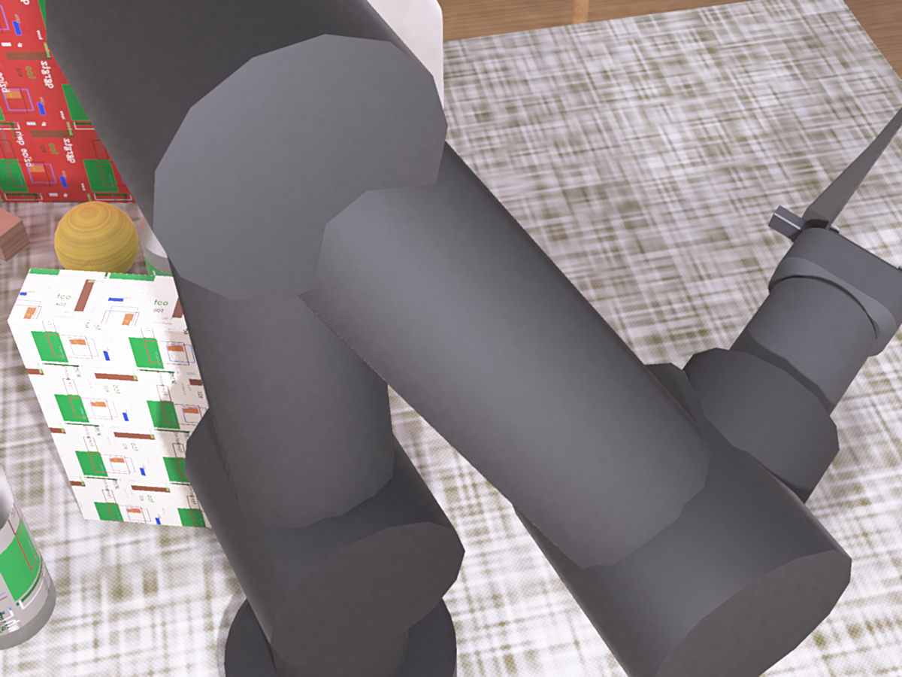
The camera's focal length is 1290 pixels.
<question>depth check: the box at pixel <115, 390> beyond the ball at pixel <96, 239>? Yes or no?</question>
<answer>no</answer>
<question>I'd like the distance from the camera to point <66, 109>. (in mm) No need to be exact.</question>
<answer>902 mm</answer>
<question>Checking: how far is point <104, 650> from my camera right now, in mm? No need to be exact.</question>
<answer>722 mm</answer>
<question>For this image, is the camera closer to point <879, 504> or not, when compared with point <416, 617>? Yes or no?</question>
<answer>no</answer>
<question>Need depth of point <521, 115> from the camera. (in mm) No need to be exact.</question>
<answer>1035 mm</answer>
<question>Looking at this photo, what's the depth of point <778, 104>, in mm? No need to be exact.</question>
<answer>1042 mm</answer>
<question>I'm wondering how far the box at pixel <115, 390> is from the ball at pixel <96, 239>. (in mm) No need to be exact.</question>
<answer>221 mm</answer>
